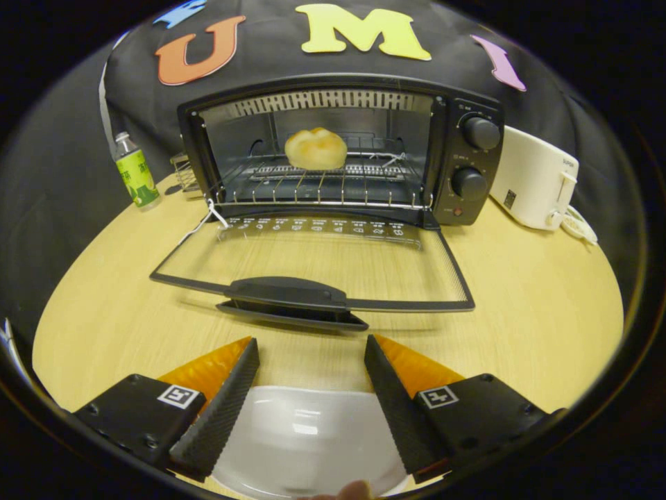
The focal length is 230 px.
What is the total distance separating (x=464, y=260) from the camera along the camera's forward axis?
21.8 cm

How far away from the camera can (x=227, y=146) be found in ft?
0.802

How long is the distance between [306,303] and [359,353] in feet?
0.200

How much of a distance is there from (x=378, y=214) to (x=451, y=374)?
0.186 metres

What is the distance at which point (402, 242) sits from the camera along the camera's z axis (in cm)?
24.2

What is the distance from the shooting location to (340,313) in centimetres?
13.7

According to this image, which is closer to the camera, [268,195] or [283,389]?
[283,389]

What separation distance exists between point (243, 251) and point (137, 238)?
9.15 inches

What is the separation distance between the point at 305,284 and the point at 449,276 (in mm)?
143

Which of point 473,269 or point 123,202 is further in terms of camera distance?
point 123,202

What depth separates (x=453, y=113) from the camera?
5.63 inches

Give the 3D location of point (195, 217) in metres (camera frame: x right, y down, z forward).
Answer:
(-0.212, -0.061, 0.306)

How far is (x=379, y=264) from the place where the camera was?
0.216 meters

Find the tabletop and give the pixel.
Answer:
(523, 298)

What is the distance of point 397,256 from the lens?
224mm

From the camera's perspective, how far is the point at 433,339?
0.150 m

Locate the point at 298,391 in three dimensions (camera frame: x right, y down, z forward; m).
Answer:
(-0.020, 0.104, 0.118)

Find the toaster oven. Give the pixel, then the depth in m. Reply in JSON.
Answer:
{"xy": [343, 149], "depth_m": 0.221}

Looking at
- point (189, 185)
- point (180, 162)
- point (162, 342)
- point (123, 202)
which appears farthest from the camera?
point (123, 202)
